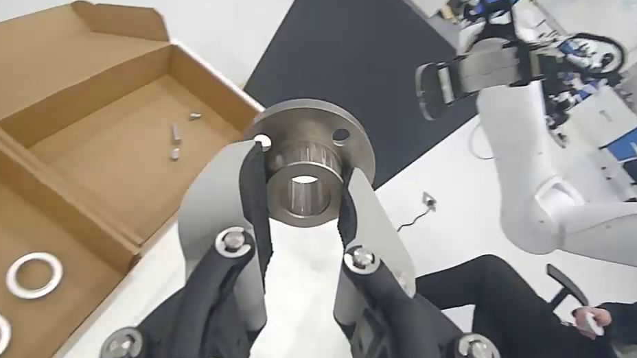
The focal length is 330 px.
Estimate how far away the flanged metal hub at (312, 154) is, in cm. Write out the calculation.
Actual span ~ 5.1 cm
Edges: (294, 100), (333, 219)
Apparent span = sqrt((333 - 294)**2 + (219 - 100)**2) = 125 px
Depth = focal length * actual span / apparent span = 330 * 5.1 / 125 = 13.5 cm
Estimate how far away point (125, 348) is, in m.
0.069
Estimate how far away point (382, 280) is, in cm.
8.5
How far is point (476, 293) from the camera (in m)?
1.224
